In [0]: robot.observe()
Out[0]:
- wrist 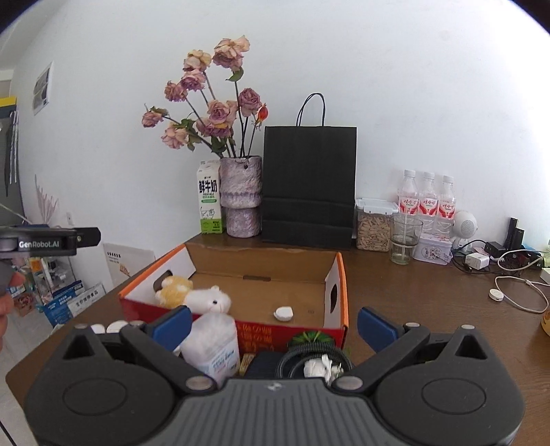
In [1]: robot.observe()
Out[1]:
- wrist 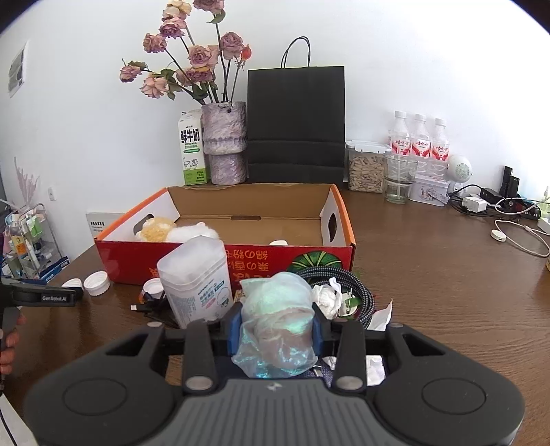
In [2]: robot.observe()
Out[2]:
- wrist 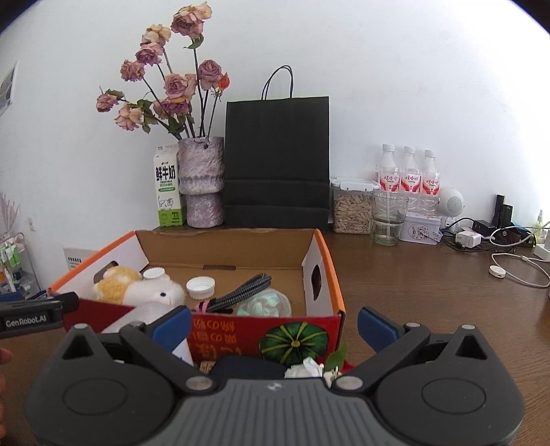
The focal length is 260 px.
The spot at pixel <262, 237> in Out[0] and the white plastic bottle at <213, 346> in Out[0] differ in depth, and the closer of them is the white plastic bottle at <213, 346> in Out[0].
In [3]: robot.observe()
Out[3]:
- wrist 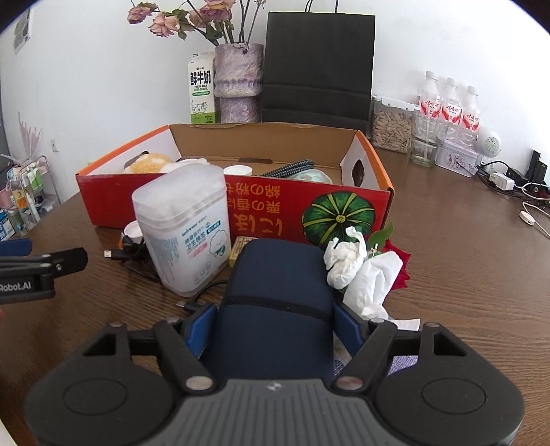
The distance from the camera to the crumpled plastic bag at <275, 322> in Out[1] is 5 inches.
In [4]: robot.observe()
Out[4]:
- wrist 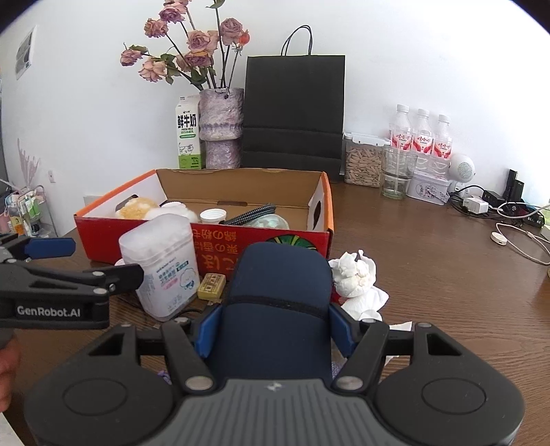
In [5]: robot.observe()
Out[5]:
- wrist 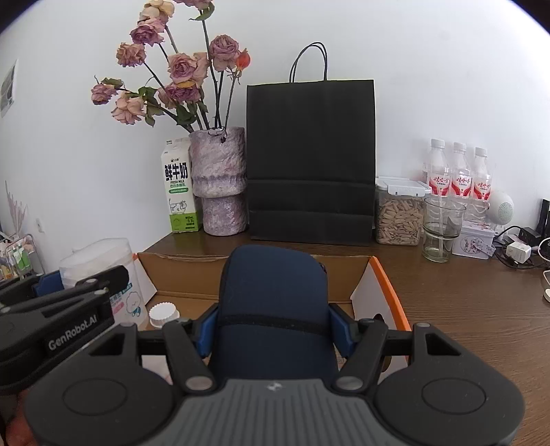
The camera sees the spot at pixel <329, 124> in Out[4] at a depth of 22 inches.
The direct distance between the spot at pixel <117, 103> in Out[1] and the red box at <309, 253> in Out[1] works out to 41 inches.
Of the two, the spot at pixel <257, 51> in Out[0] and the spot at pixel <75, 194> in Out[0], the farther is the spot at pixel <75, 194> in Out[0].
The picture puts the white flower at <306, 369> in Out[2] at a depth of 7 inches.
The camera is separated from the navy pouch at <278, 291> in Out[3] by 5 inches.
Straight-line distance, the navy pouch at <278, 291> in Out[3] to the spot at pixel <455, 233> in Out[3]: 11 inches.
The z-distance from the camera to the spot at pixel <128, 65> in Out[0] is 31 inches.
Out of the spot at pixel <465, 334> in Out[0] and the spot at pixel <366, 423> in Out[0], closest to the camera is the spot at pixel <366, 423> in Out[0].
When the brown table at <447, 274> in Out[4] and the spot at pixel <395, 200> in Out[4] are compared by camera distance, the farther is the spot at pixel <395, 200> in Out[4].
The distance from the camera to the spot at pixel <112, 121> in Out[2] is 28 inches.
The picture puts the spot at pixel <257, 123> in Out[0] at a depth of 21 inches.
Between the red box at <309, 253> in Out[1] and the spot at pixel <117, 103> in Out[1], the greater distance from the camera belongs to the spot at pixel <117, 103> in Out[1].
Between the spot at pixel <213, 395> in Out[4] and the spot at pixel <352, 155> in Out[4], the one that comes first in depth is the spot at pixel <213, 395> in Out[4].
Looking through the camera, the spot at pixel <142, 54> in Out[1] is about 25 inches away.
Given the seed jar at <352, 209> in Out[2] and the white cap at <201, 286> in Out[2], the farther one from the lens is the seed jar.
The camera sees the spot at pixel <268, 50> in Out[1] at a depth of 23 inches.
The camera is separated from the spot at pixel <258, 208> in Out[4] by 12 inches.
